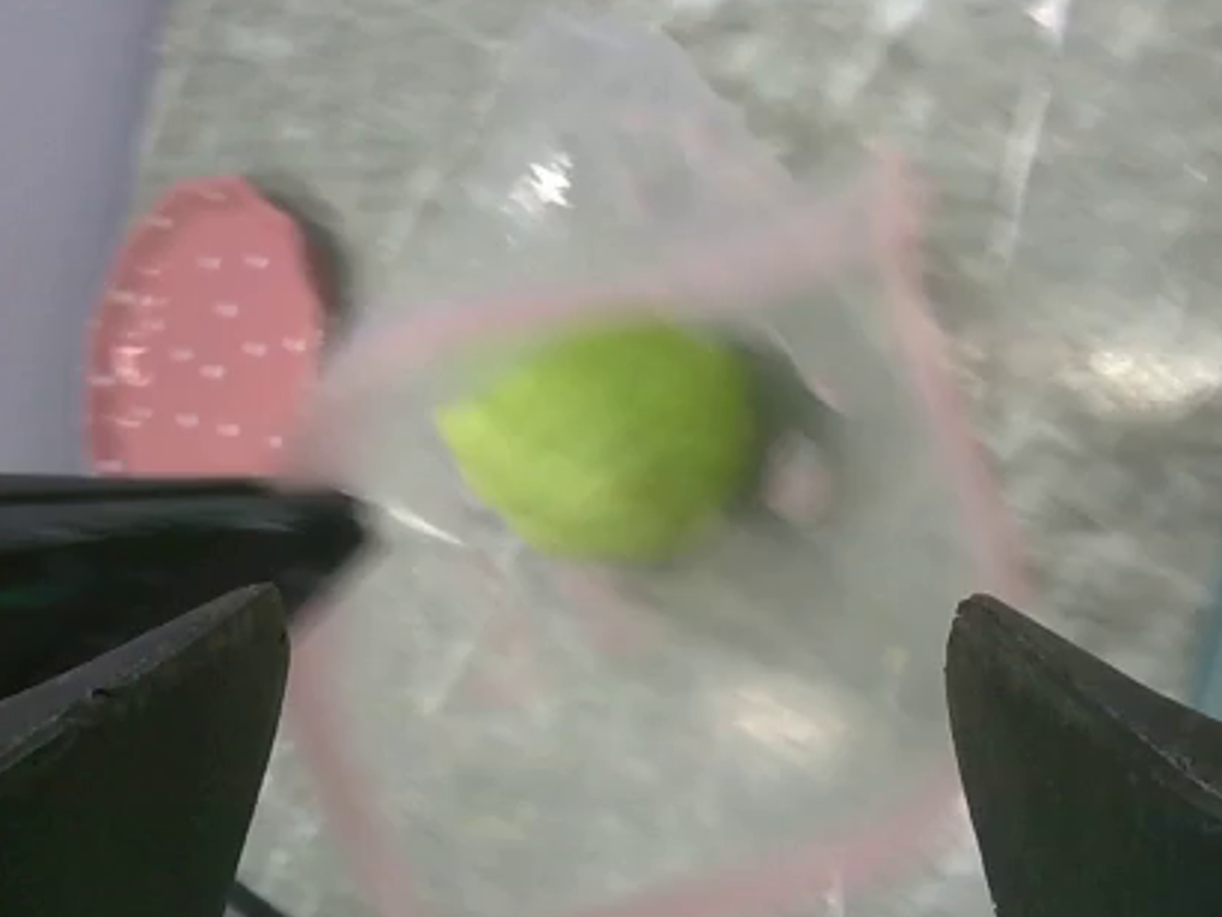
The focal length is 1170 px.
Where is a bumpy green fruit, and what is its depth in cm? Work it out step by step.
Position in the image: (609, 440)
Endpoints: (599, 327), (599, 559)
Apparent size = 559 - 327 = 232 px
Physical size ≈ 7.4 cm
Distance from the camera = focal length · physical size / apparent size = 1170 · 7.4 / 232 = 37.3 cm
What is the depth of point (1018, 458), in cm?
35.0
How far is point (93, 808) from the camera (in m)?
0.100
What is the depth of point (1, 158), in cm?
62.8
